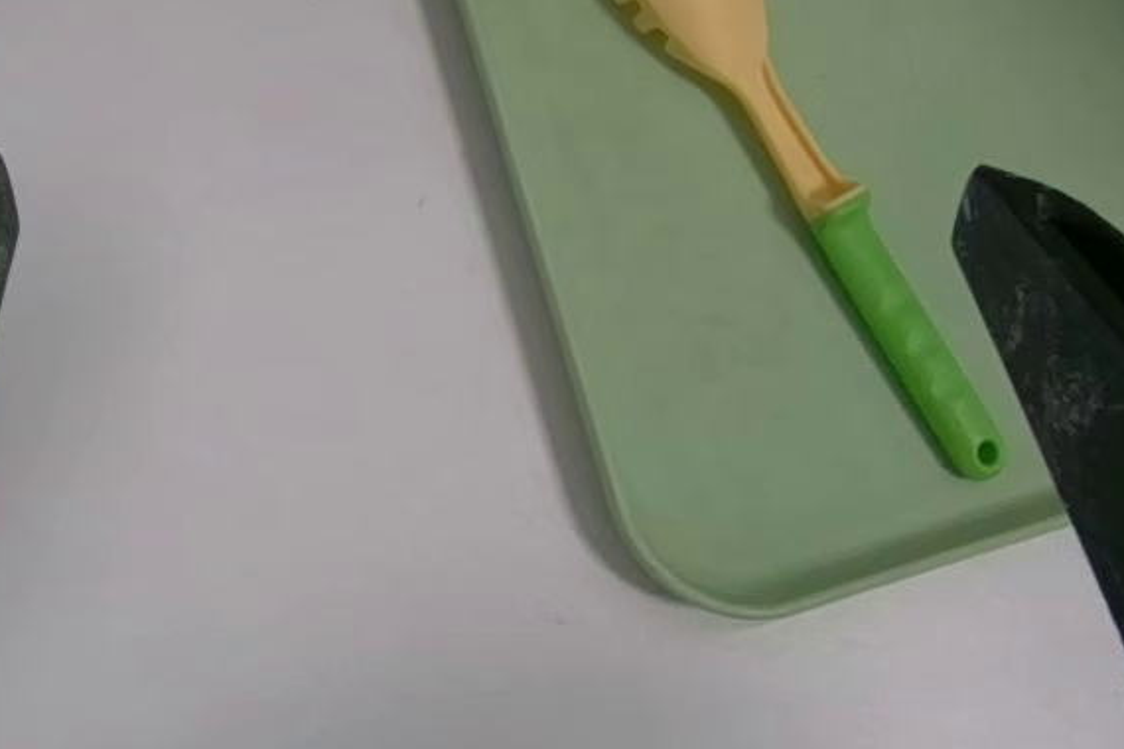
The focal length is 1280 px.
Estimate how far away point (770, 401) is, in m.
0.32
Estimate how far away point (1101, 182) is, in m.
0.34
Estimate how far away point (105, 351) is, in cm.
30.2
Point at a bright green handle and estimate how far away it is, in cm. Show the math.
Location: (870, 276)
Edge pixels: (837, 209), (985, 477)
Size in pixels = √((985 - 837)² + (477 - 209)²) = 306 px
Actual size ≈ 7.4 cm
Distance from the camera = focal length × actual size / size in pixels = 1280 × 7.4 / 306 = 31.0 cm
